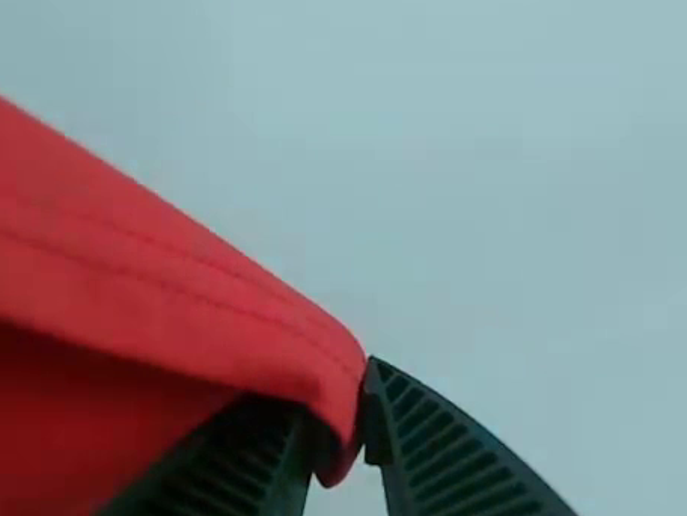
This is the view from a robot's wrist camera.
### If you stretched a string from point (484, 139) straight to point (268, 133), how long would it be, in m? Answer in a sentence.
The real-world distance between point (484, 139) and point (268, 133) is approximately 0.08 meters.

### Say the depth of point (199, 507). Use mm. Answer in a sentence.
From where the picture was taken, point (199, 507) is about 89 millimeters away.

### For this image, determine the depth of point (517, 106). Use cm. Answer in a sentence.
Point (517, 106) appears at a camera distance of 25 centimeters.

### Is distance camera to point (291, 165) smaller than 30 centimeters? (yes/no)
Yes

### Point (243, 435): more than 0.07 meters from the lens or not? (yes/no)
Yes

